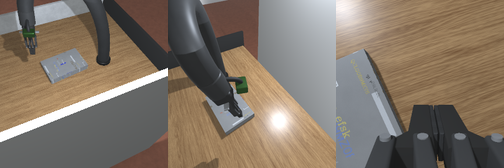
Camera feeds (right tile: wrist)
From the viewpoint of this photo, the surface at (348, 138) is 26.4 cm away.
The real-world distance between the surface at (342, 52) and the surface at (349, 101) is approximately 7.7 cm.
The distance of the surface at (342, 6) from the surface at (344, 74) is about 10.4 cm.
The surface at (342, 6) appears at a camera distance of 30.2 cm.
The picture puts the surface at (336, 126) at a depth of 26.4 cm.
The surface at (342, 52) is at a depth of 30.1 cm.
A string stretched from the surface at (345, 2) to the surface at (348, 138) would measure 18.7 cm.
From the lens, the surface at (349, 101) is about 26.6 cm away.
